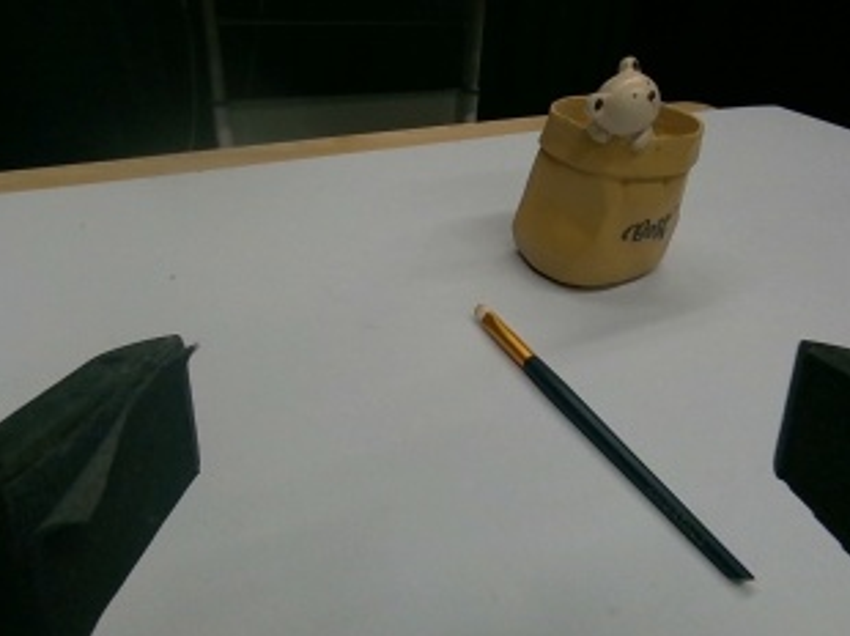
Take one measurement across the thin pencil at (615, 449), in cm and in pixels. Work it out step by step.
Real size ≈ 14.6 cm
Edges: (476, 310), (745, 579)
Size in pixels = sqrt((745 - 476)^2 + (579 - 310)^2) = 380 px
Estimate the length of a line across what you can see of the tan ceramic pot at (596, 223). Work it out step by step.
Real size ≈ 7.4 cm
Edges: (534, 167), (677, 214)
Size in pixels = sqrt((677 - 534)^2 + (214 - 167)^2) = 151 px
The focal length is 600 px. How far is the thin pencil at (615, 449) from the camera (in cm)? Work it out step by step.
Depth = focal length * real size / size in pixels = 600 * 14.6 / 380 = 23.1 cm
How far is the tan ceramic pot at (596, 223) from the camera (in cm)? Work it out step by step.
Depth = focal length * real size / size in pixels = 600 * 7.4 / 151 = 29.4 cm
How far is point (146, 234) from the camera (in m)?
0.325
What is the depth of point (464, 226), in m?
0.356
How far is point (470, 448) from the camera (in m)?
0.209
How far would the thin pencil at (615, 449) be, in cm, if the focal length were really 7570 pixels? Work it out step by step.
Depth = focal length * real size / size in pixels = 7570 * 14.6 / 380 = 290.8 cm
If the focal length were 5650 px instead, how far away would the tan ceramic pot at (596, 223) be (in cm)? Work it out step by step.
Depth = focal length * real size / size in pixels = 5650 * 7.4 / 151 = 276.9 cm
